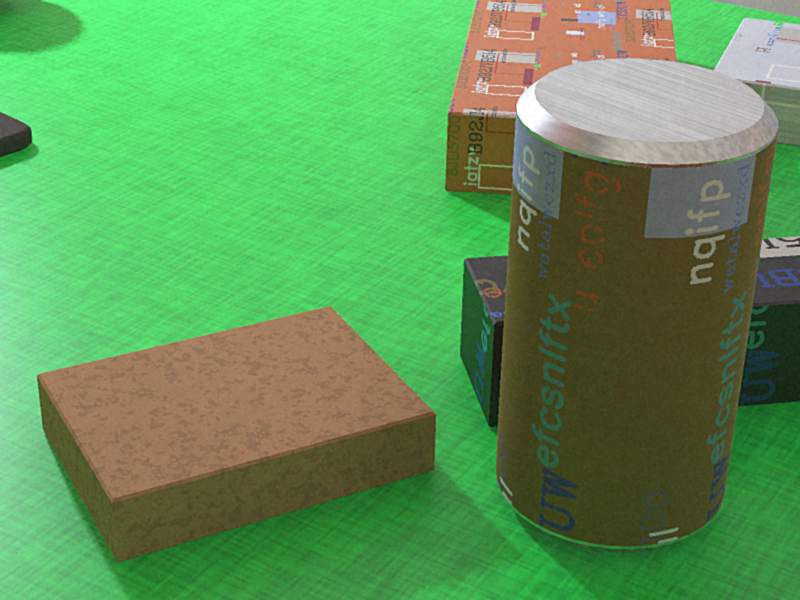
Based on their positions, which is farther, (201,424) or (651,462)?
(201,424)

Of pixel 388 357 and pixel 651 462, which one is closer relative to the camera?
pixel 651 462

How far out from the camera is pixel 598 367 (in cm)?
38.9

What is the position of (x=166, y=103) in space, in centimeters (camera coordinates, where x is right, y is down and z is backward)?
(-10.8, -9.1, -70.6)

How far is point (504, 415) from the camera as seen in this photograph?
42.4 centimetres

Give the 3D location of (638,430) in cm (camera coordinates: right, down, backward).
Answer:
(6.2, 3.4, -39.6)

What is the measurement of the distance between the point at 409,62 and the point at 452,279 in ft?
0.757

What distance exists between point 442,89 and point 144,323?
10.00 inches

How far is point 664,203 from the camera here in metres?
0.364

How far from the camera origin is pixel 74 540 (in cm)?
42.0

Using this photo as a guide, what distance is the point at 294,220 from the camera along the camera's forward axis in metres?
0.600

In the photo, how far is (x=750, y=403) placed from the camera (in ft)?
1.592

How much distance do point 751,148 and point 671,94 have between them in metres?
0.031

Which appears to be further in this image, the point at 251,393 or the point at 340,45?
the point at 340,45

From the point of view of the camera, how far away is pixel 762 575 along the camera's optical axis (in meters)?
0.412

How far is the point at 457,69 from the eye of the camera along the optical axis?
0.753m

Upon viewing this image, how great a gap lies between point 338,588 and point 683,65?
0.167 metres
